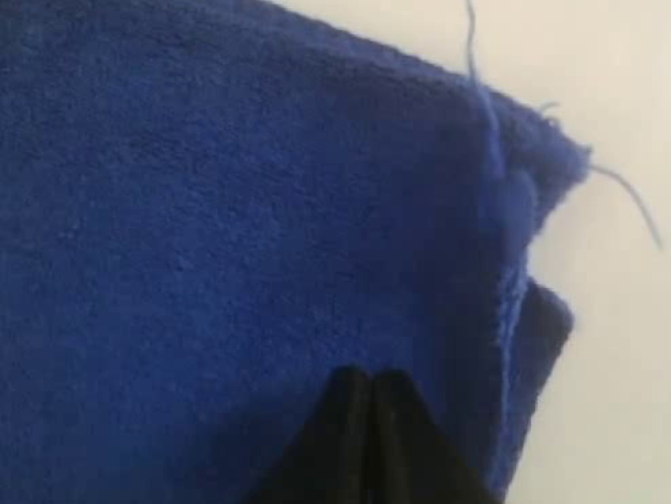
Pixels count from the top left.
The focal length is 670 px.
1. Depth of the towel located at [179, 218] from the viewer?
13.3 centimetres
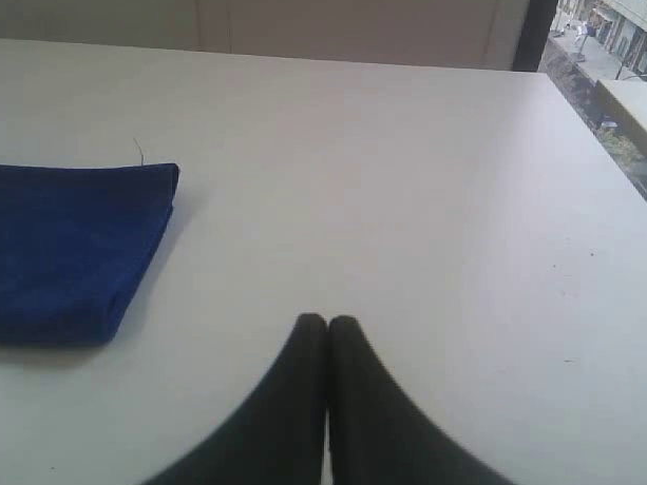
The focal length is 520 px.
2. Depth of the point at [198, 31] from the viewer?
100.8 centimetres
